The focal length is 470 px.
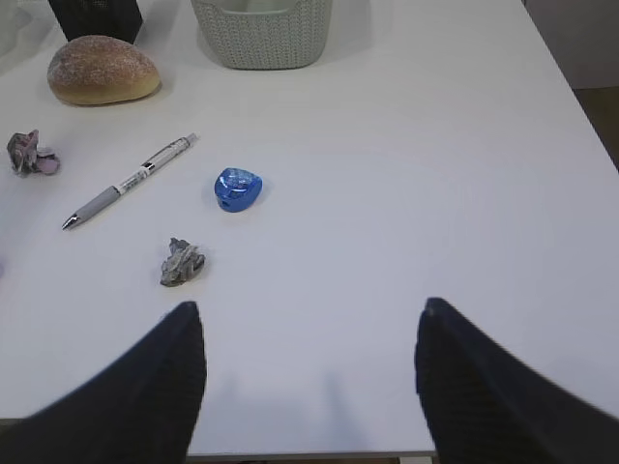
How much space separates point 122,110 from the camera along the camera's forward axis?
20.30 inches

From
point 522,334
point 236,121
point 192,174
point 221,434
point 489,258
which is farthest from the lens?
point 236,121

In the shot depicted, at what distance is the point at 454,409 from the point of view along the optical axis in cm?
9.5

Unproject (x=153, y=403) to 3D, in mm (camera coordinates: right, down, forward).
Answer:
(-28, 34, 85)

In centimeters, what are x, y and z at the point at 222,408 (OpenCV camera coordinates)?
(-5.8, 12.9, 31.6)

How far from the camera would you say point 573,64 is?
1.422 meters

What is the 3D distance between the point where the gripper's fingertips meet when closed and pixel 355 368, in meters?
0.223

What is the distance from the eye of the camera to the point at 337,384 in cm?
32.1

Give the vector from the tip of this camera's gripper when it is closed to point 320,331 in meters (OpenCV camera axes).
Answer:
(0.008, 0.060, 0.224)

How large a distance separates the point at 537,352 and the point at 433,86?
0.296 m

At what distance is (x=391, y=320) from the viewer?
347 mm

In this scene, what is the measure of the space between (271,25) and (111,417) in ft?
1.557

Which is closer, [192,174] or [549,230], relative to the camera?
[549,230]

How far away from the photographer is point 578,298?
351mm

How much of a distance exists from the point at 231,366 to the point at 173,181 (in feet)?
0.633

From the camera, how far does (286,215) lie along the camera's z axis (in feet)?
1.356

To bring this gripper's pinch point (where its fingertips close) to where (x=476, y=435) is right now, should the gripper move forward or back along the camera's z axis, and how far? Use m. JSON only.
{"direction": "back", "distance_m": 0.037}

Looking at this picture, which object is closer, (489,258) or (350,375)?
(350,375)

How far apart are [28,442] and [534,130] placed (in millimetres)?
484

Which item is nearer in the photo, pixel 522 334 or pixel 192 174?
pixel 522 334

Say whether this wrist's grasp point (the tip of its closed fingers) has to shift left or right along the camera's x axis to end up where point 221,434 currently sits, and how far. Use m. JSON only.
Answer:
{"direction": "left", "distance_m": 0.056}

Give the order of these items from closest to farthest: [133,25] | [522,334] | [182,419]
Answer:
[182,419], [522,334], [133,25]

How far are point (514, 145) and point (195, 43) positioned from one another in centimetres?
39.0

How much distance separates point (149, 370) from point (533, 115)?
0.478m

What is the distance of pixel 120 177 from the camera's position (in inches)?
17.83

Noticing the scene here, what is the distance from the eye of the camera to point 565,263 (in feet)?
1.210

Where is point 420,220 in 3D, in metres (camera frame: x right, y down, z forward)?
(0.092, 0.006, 0.401)
